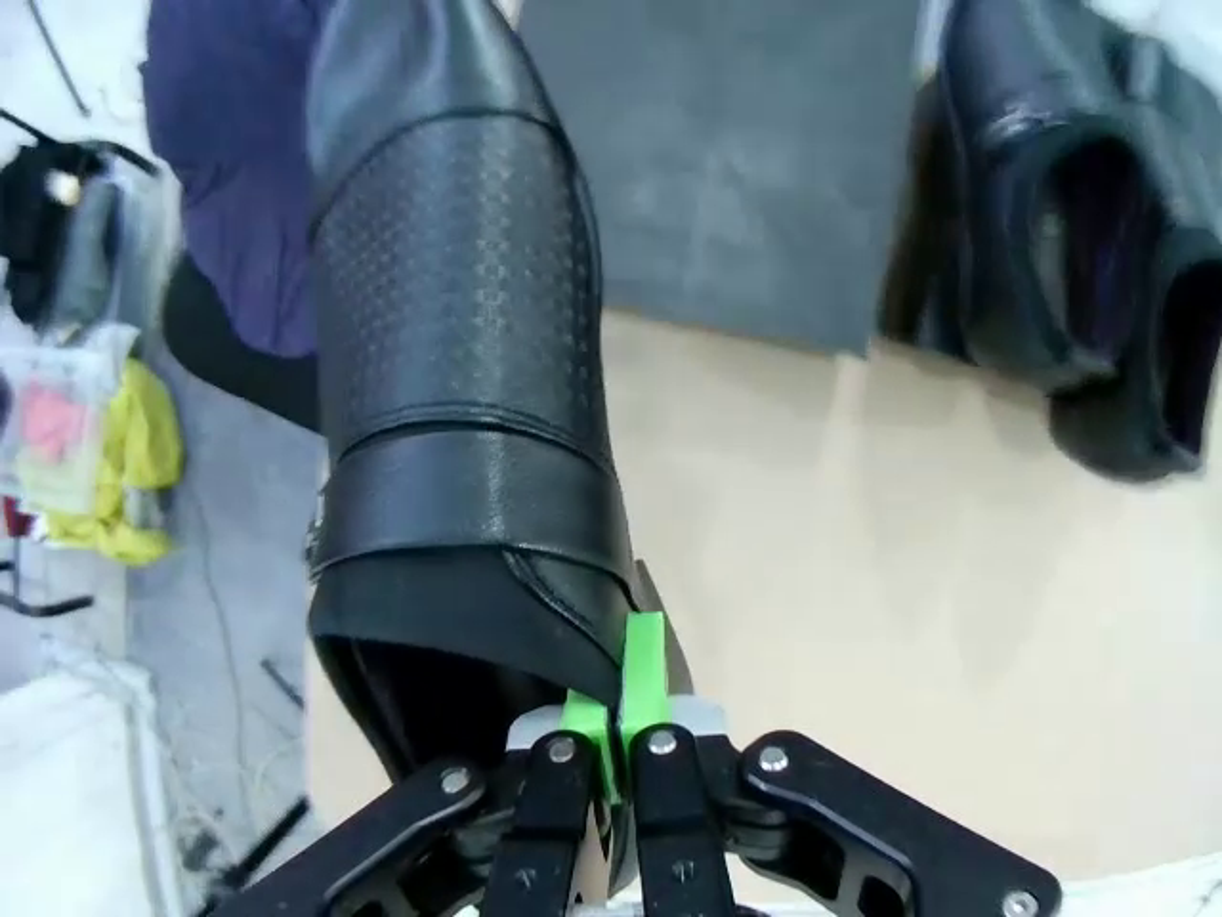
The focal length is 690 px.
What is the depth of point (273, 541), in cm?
130.7
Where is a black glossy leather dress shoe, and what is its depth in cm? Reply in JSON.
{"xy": [478, 593], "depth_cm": 11.4}
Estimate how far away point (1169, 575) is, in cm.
40.9
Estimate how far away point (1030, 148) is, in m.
0.239
